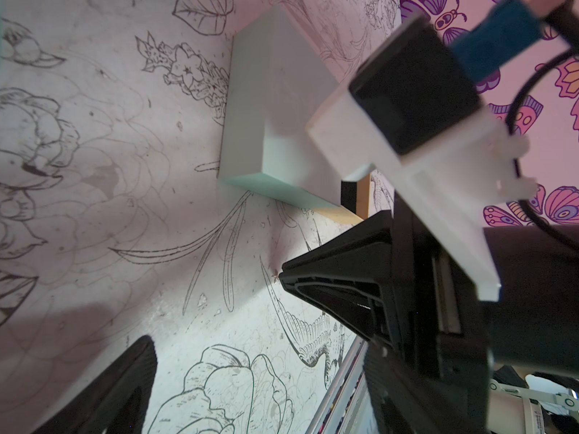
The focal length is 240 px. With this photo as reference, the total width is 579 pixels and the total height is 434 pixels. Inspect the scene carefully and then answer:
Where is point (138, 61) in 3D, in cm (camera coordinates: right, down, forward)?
(-7.2, -6.9, 10.7)

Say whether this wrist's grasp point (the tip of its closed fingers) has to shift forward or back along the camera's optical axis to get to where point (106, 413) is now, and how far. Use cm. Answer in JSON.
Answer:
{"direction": "back", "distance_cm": 3.4}

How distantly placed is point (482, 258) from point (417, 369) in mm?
48

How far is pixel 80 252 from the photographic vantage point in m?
0.088

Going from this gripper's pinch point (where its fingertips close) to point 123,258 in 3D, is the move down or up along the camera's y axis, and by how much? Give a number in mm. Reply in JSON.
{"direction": "up", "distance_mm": 32}

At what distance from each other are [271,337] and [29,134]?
173 millimetres

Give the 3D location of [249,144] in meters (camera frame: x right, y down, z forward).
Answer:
(-0.023, -0.037, 0.132)

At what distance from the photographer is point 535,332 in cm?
10.3

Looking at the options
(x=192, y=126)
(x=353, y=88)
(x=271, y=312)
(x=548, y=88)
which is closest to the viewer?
(x=353, y=88)

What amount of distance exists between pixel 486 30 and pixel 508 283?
88 millimetres

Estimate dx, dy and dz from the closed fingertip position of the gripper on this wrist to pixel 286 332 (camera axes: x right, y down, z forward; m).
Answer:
(0.008, 0.037, 0.100)

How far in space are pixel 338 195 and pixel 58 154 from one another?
0.165 metres

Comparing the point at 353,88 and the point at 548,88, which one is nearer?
the point at 353,88

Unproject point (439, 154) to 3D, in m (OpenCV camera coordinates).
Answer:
(0.047, -0.019, 0.083)

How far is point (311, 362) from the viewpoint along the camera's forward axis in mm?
226

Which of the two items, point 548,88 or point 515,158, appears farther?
point 548,88

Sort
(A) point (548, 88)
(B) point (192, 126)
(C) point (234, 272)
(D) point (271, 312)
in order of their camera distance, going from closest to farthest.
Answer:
(B) point (192, 126)
(C) point (234, 272)
(D) point (271, 312)
(A) point (548, 88)

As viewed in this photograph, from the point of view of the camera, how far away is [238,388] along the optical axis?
0.154m

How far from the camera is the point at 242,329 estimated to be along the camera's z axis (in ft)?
0.517

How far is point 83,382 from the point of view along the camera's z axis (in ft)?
0.289

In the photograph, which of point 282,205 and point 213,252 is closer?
point 213,252

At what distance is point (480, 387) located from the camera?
90mm

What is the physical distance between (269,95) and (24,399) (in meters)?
0.155

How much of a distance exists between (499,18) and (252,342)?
17.9 centimetres

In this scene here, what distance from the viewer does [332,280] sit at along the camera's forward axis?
0.143m

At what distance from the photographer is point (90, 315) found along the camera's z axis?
9.0cm

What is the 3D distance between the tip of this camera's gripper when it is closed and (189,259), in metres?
0.061
